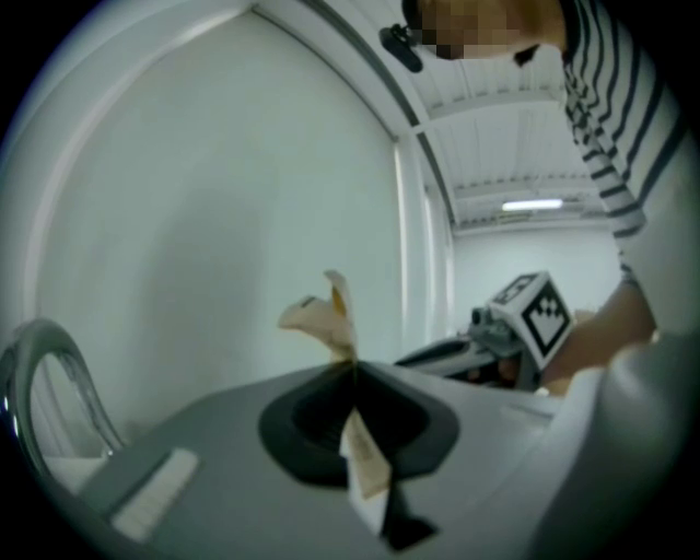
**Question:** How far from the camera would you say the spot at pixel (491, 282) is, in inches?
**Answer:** About 116.2 in

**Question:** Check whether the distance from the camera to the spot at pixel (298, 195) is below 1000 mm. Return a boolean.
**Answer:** True

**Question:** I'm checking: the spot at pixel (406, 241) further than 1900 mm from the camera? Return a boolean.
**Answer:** False

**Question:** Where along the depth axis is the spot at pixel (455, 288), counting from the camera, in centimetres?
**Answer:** About 335.2 cm

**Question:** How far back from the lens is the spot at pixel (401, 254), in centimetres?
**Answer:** About 119.3 cm

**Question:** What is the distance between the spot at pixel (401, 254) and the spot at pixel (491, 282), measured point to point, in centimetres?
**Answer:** About 321.3 cm

